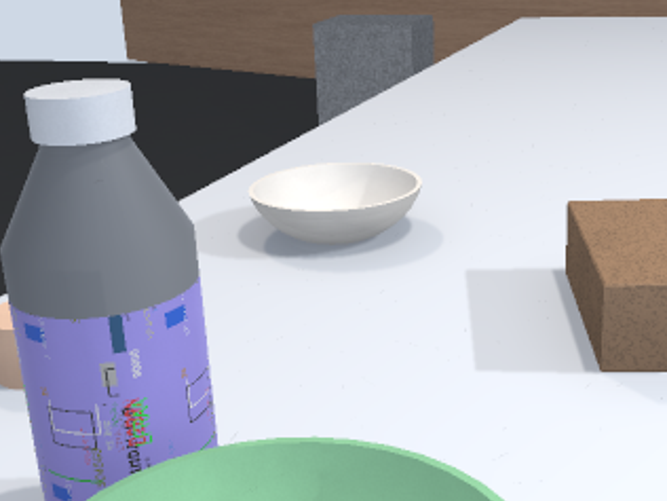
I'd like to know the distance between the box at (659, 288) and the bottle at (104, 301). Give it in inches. 9.2
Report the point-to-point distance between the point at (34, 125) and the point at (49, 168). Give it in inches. 0.5
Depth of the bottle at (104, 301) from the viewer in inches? 11.4
